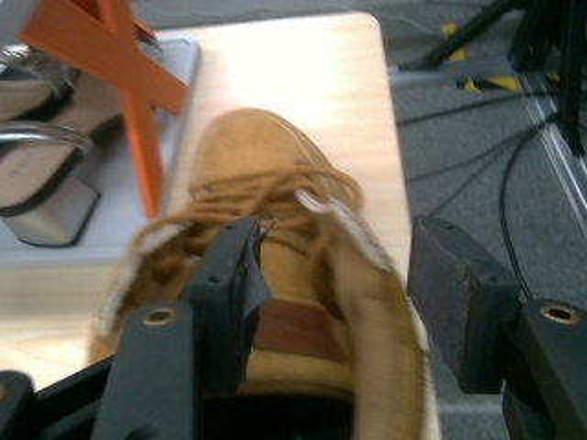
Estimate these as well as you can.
Question: Which is more close to camera, the spot at pixel (468, 402) or the spot at pixel (562, 132)?
A. the spot at pixel (562, 132) B. the spot at pixel (468, 402)
Answer: B

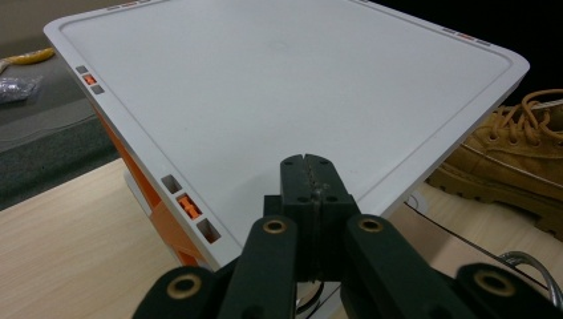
Question: Which is more close to camera, the spot at pixel (60, 257) or the spot at pixel (517, 206)?
A. the spot at pixel (517, 206) B. the spot at pixel (60, 257)
Answer: B

